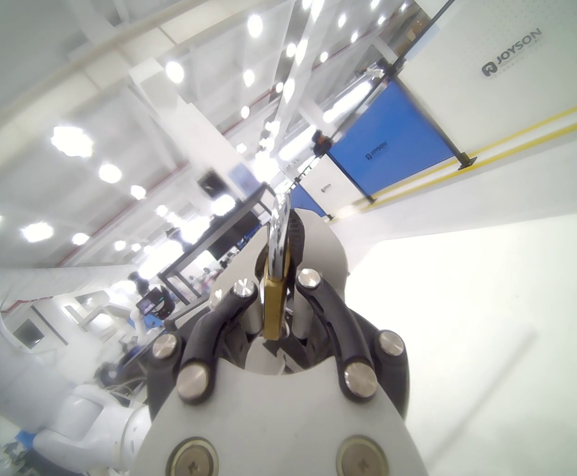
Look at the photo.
What's the distance from my viewpoint to the spot at pixel column 425, row 160 (cm)? A rough figure will do.
231 centimeters
Which is nearer to the camera, would you say: the spot at pixel column 287, row 77 or the lock seen at column 275, row 300?
The lock seen at column 275, row 300
How far into the scene is the spot at pixel column 466, row 436, counting from the camera (cm)? A rough figure will do.
21 centimeters
Find the distance between the spot at pixel column 407, row 337 and the camera. (in cm) A rough figure will do.
36 centimeters
The spot at pixel column 401, row 70 and the spot at pixel column 216, row 40: which is further from the camera?
The spot at pixel column 216, row 40
Find the depth of the spot at pixel column 484, row 319. (in cm) A rough figure will do.
28 centimeters
Next, the distance between the spot at pixel column 425, row 160 and the lock seen at column 275, row 300. (in cm) A rough figure will do.
278 centimeters
